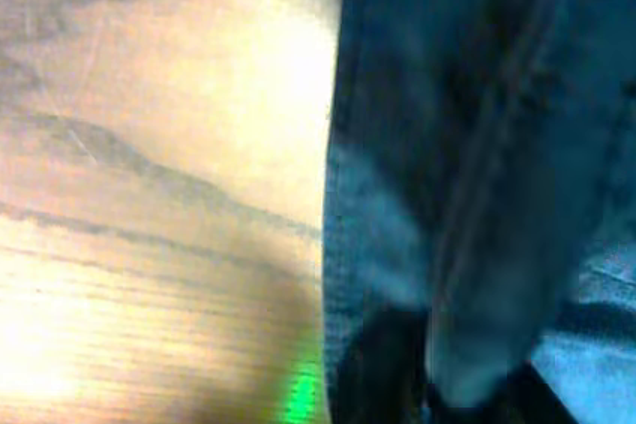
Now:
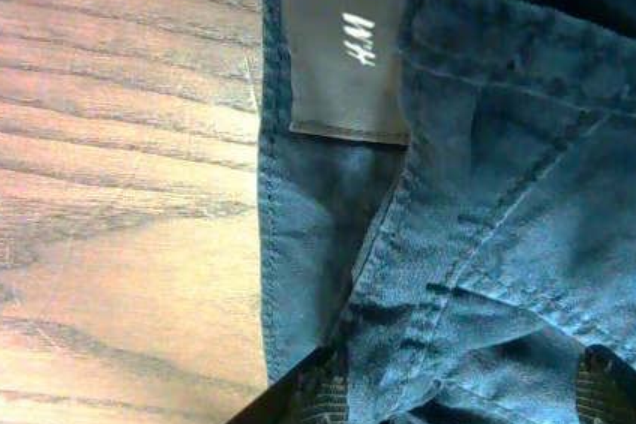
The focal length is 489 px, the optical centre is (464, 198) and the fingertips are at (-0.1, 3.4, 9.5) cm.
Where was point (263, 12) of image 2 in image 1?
out of view
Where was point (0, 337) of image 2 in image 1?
[27, 139]
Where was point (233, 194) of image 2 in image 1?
out of view
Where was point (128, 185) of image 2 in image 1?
out of view
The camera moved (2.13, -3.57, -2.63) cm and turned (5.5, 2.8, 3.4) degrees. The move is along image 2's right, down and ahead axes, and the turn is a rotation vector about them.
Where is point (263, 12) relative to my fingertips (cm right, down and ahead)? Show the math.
In image 1: out of view, so can't triangulate
Estimated depth: about 9.6 cm
Right of the camera = (x - centre x) * depth / focal length = (263 - 464) * 9.6 / 489 = -3.9 cm
Down from the camera = (y - centre y) * depth / focal length = (12 - 198) * 9.6 / 489 = -3.7 cm
From the fingertips = (right, down, depth) - fingertips = (-3.9, -3.7, 9.6) - (-0.1, 3.4, 9.5) = (-3.8, -7.1, 0.1) cm
Would closing now pinch that exact spot? no
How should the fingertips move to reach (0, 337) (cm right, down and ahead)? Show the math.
In image 1: (27, 139)
Lens distortion: small
With the camera's turn undone = (27, 139) rotated by (-5.5, -2.8, -3.4) degrees = (-17, 212)
Parallax in y = 212 - 337 = -125 px
Pixels from centre = 212 - 198 = 14 px
Depth = (focal length * move down - pixels from centre * move ahead) / parallax = (489 * (-3.57) - 14 * (-2.63)) / (-125) = (-1745.73 - (-36.82)) / (-125) = -1708.91 / (-125) = 13.7 cm
Right of the camera: about -13.2 cm
Down from the camera: about 4.0 cm
From the fingertips = (right, down, depth) - fingertips = (-13.2, 4.0, 13.7) - (-0.1, 3.4, 9.5) = (-13.1, 0.6, 4.2) cm
Would closing now pinch that exact spot? no
